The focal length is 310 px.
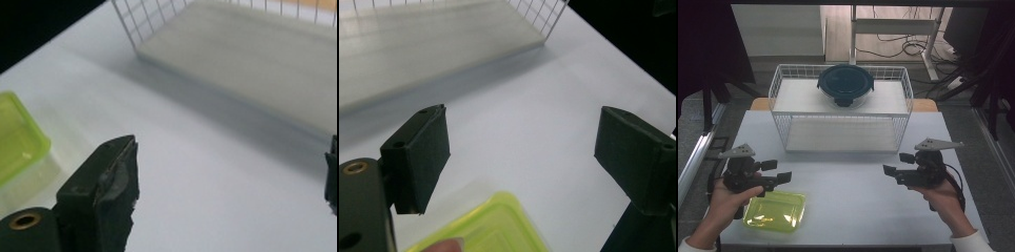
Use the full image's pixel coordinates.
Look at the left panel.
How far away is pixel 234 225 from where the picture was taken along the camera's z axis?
0.265 meters

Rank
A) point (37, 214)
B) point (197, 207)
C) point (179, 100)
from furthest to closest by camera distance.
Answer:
point (179, 100), point (197, 207), point (37, 214)

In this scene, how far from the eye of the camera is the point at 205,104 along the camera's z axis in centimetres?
36.9

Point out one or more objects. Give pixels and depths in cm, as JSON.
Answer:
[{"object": "bare white board", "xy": [303, 62], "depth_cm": 34.4}]

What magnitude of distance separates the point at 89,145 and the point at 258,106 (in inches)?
8.11

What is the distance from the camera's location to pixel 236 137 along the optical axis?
1.067 feet

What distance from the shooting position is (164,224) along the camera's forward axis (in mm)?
288

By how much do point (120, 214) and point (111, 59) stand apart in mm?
430

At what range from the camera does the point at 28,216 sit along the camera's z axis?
7.2 cm

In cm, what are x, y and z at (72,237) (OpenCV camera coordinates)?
(-2.1, 2.5, 7.1)

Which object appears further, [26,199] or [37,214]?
[26,199]

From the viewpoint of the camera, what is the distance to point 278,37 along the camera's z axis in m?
0.386

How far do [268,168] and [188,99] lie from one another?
0.141 metres

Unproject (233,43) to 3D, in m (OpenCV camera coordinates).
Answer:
(0.087, -0.110, 0.404)

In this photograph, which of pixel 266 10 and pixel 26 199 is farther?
pixel 266 10

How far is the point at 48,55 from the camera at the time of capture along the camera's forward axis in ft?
1.795

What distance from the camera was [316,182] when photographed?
0.870 ft
